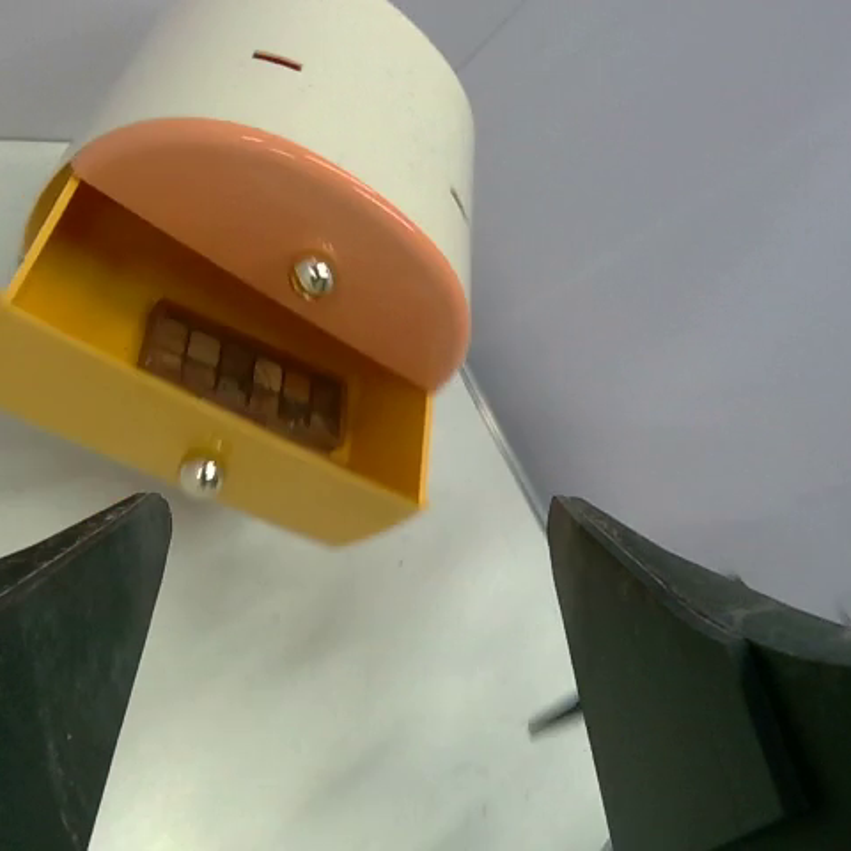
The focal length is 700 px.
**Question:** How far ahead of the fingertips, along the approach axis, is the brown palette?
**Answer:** 22.3 cm

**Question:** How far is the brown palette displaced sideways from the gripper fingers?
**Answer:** Left 11.7 cm

